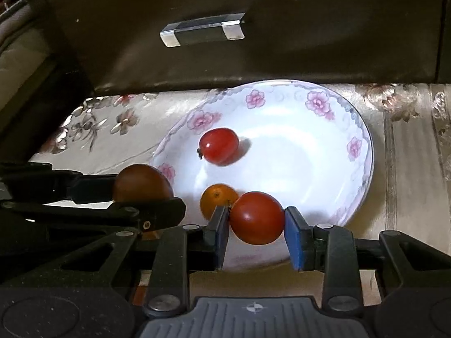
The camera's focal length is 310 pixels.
The depth of the white floral plate located at 308,155 is 24.5 centimetres.
From the image, the width of the small red tomato located at 219,143 is estimated at 3.3 centimetres.
Checking the large dark tomato located at 139,182 against the small red tomato located at 219,143, the farther from the camera turns out to be the small red tomato.
